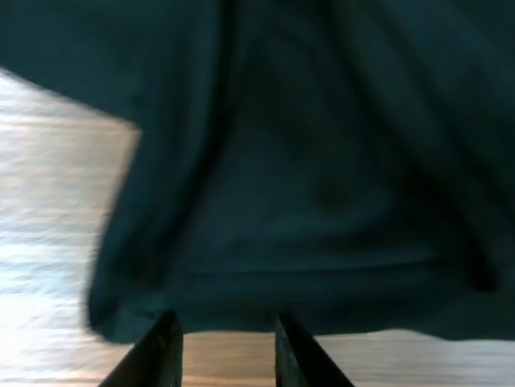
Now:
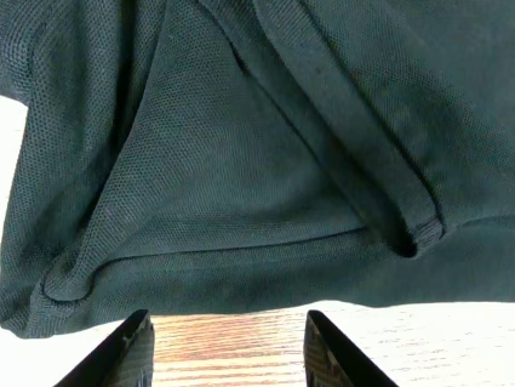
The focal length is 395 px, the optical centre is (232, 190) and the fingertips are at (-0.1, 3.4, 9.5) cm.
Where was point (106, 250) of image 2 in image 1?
[188, 265]
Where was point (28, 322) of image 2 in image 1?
[115, 328]
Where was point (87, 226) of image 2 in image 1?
[175, 243]
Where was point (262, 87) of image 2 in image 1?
[346, 117]
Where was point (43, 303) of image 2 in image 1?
[125, 312]
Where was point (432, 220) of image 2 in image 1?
out of view
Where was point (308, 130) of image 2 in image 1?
[388, 159]
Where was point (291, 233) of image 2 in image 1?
[366, 259]
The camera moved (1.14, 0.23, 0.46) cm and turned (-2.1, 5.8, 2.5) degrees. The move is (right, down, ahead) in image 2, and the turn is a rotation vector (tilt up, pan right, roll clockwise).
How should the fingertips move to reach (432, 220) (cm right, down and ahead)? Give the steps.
Match in image 1: out of view, so can't triangulate
Estimated depth ≈ 15.2 cm
Right of the camera = (x − centre x) × depth ÷ focal length = (432 − 232) × 15.2 ÷ 395 = 7.7 cm
Down from the camera = (y − centre y) × depth ÷ focal length = (220 − 190) × 15.2 ÷ 395 = 1.2 cm
Offset = (right, down, depth) − fingertips = (7.7, 1.2, 15.2) − (-0.1, 3.4, 9.5) = (7.8, -2.2, 5.7) cm
Between the fingers? no
